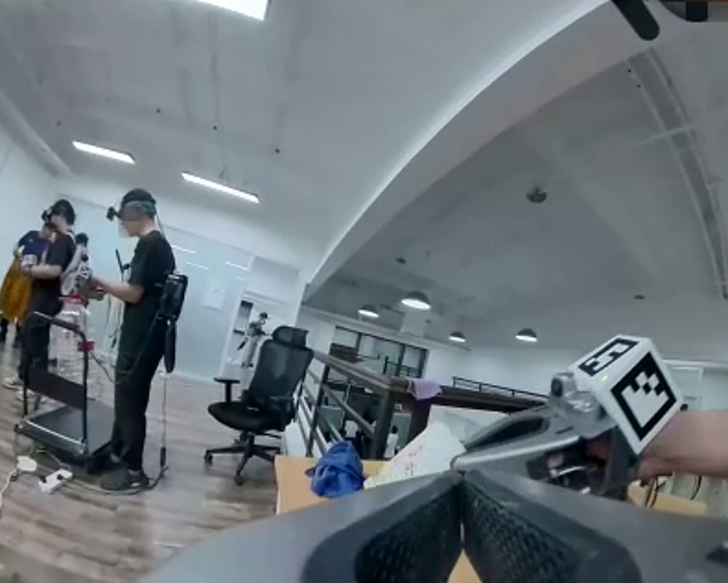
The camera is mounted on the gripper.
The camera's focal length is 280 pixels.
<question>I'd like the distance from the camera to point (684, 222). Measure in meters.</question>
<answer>It's about 1.746 m away.</answer>
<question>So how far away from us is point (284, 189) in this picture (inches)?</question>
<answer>208.5 in, roughly.</answer>
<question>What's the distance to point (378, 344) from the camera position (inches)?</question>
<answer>246.3 in.</answer>
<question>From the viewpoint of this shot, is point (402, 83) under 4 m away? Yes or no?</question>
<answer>Yes</answer>
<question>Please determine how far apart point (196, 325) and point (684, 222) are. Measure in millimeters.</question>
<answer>Somewhere around 7213 mm.</answer>
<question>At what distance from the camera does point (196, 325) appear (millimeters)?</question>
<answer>Roughly 4812 mm from the viewpoint.</answer>
